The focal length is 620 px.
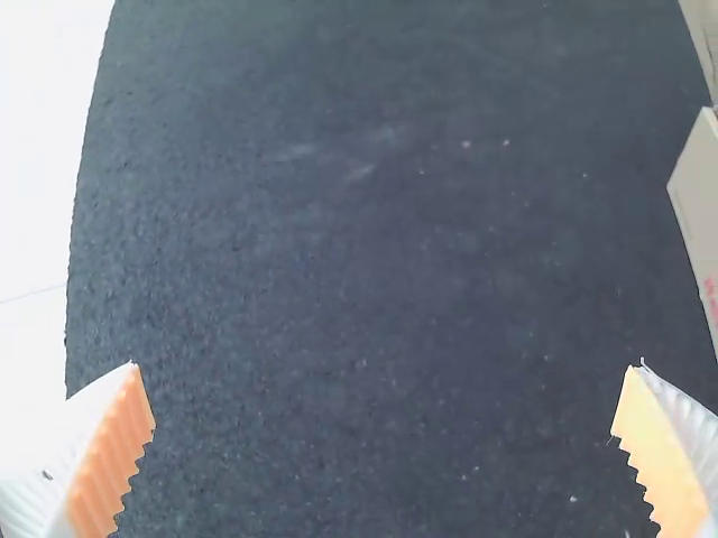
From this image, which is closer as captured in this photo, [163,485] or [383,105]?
[163,485]

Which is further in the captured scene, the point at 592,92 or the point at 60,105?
the point at 60,105

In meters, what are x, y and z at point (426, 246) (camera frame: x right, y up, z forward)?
(0.023, 0.020, 0.365)

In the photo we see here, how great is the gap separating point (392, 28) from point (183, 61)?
0.562 feet

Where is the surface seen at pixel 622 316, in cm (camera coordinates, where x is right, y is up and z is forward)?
(13.6, -2.1, 33.6)

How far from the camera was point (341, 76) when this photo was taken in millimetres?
425

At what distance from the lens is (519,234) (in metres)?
0.363

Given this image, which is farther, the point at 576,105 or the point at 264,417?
the point at 576,105

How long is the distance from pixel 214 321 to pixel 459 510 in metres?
0.180

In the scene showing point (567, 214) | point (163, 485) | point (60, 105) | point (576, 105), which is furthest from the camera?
point (60, 105)

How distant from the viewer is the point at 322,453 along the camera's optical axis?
0.323 meters

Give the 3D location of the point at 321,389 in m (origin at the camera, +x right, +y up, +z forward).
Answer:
(-0.036, -0.060, 0.337)

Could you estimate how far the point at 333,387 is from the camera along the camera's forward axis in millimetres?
337

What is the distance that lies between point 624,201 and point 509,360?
129mm

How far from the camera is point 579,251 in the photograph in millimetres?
355

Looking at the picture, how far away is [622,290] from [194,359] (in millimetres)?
256

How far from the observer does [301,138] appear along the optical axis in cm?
40.5

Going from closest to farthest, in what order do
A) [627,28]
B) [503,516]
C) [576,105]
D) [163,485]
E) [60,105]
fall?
[503,516]
[163,485]
[576,105]
[627,28]
[60,105]

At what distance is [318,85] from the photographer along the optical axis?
42.3 cm

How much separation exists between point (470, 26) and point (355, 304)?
0.237 metres

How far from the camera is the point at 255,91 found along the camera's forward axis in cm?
42.8

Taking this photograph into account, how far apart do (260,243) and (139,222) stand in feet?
0.310

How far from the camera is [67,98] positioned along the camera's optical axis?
0.469 meters
